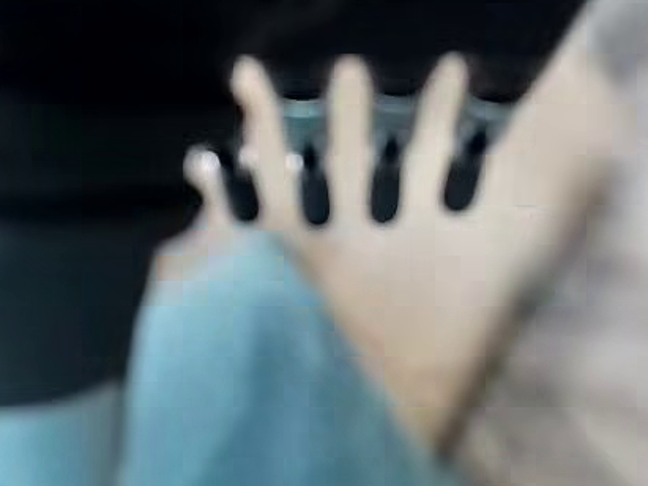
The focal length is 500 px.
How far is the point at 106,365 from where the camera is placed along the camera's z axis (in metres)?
0.08

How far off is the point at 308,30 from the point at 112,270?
45 mm

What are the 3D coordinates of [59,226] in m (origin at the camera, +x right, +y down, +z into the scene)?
(-0.032, -0.002, 0.065)

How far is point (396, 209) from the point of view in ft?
0.53

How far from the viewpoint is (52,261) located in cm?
6.7

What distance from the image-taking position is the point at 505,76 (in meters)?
0.09

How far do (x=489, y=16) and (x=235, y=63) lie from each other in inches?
1.58

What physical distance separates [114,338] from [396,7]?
6.5 centimetres

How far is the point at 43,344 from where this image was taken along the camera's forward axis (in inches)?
2.85

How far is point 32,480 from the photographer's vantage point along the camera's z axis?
7.7cm

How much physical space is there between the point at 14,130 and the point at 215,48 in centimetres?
2.4

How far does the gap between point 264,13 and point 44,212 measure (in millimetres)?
35

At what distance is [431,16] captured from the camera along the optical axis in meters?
0.08

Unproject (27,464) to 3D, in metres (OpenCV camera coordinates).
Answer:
(-0.045, 0.034, 0.076)

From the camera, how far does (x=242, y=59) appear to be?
0.221 ft

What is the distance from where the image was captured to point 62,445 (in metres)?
0.08

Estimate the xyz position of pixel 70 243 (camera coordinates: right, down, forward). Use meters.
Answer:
(-0.032, 0.000, 0.066)
